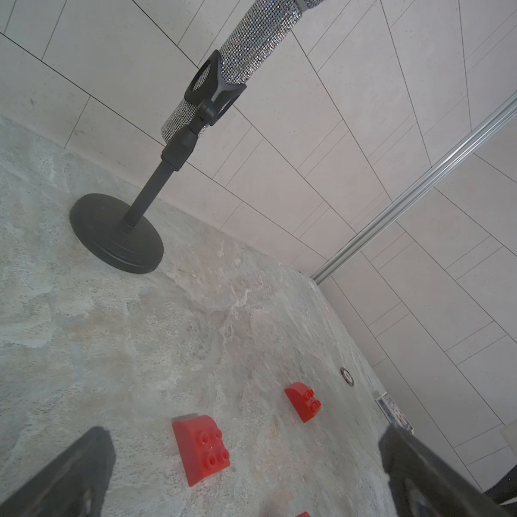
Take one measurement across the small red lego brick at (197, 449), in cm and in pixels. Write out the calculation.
True size ≈ 3.3 cm
Opposite edges: (181, 454), (222, 442)
Size in the image = √((222 - 181)² + (454 - 442)²) = 43 px
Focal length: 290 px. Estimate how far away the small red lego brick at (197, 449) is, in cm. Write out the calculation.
Depth = focal length · true size / size in the image = 290 · 3.3 / 43 = 22.3 cm
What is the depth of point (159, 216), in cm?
44.3
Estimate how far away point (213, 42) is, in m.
0.39
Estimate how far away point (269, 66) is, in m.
0.44
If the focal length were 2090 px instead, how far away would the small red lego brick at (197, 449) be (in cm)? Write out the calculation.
Depth = focal length · true size / size in the image = 2090 · 3.3 / 43 = 160.4 cm
